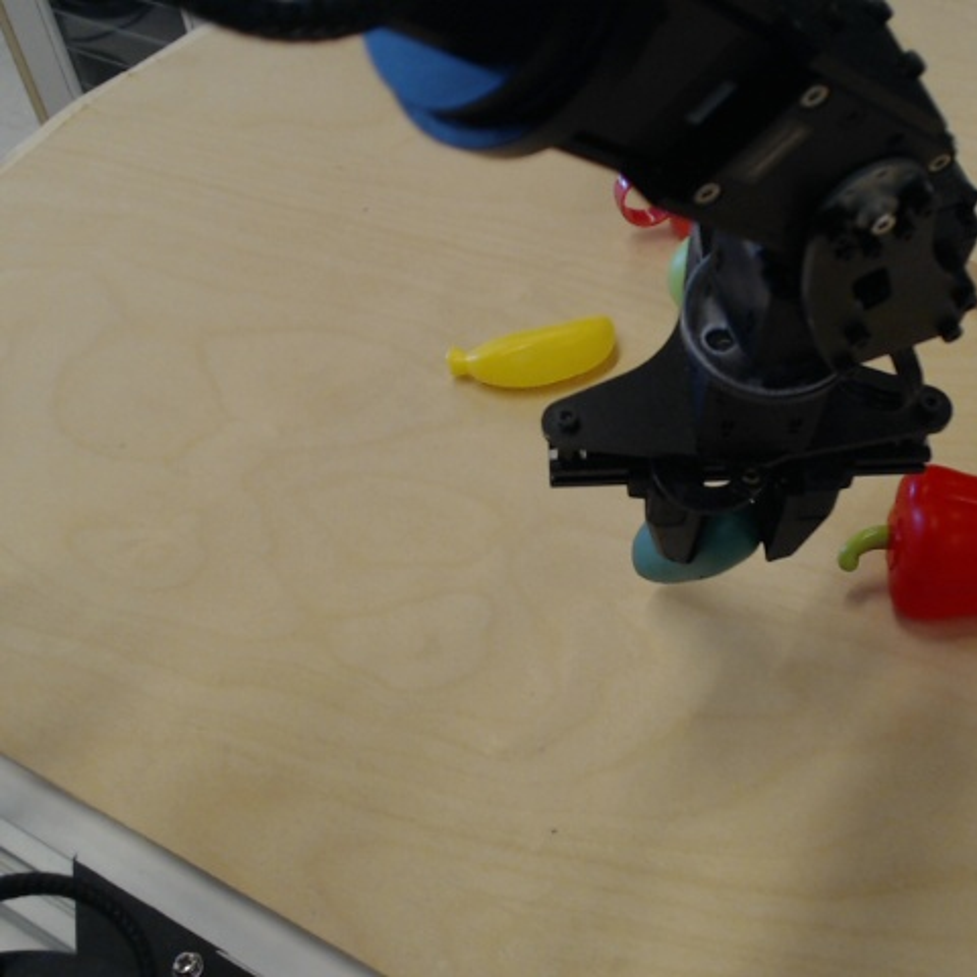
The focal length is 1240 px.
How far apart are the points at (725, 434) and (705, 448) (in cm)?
0.9
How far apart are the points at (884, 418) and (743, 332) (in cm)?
6.7
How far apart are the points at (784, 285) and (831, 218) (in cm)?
3.3
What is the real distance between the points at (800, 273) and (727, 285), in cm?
2.8
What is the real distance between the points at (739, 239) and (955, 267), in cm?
4.3
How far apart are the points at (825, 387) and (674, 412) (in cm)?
5.5
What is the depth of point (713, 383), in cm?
26.6
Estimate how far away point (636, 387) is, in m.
0.311
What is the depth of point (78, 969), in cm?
26.2
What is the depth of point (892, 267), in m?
0.222
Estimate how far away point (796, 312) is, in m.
0.240
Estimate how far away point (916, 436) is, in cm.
32.2
